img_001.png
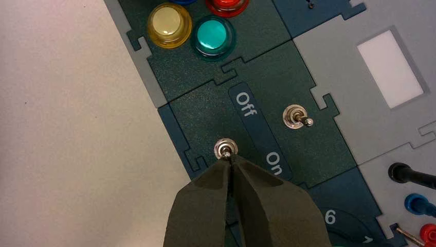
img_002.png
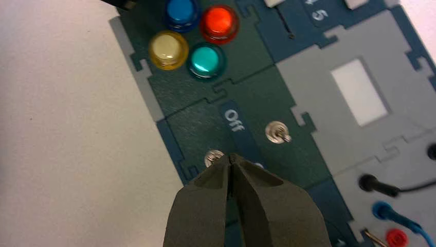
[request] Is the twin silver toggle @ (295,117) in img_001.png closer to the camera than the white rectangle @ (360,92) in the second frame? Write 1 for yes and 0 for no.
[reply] 1
